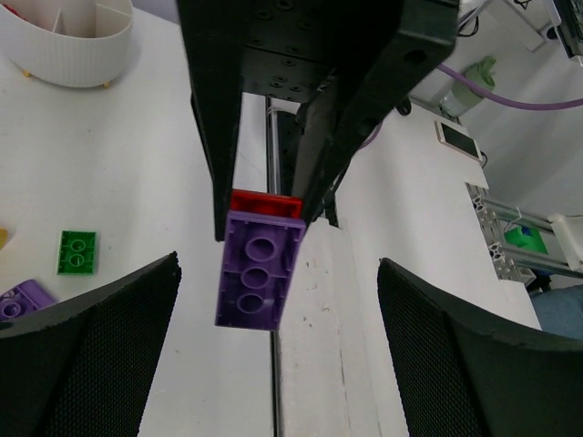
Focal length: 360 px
Relative to the camera, the surface at x=155, y=75 sits at a depth of 54.1 cm.
The camera sees the white phone near x=453, y=135 at a depth of 90.4 cm.
Comparing the surface at x=297, y=170 and the surface at x=281, y=127, the smaller distance from the camera belongs to the surface at x=297, y=170.
Of the surface at x=538, y=369 and the surface at x=266, y=413, the one farther from the camera is the surface at x=266, y=413.
The distance between the lens and the surface at x=513, y=87 is 94.5 cm.
In camera coordinates, the surface at x=260, y=23 has a depth of 12.1 cm.
